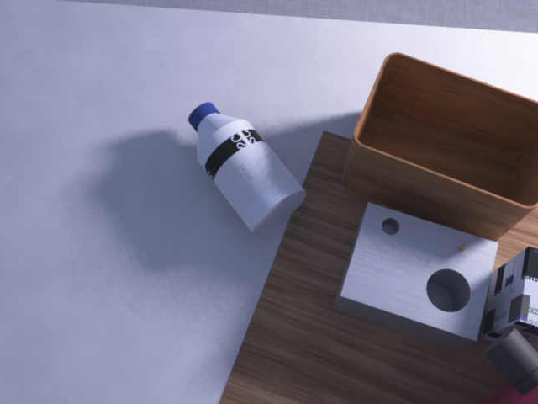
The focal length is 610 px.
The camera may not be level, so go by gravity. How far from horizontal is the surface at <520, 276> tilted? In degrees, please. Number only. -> 89
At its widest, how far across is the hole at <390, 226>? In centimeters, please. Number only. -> 1.6
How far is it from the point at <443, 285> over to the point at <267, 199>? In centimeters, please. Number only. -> 18.4
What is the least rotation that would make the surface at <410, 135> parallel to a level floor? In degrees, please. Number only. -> 0
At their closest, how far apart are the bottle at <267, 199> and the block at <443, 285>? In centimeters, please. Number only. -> 5.7
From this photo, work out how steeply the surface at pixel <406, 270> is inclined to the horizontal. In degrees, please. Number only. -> 0
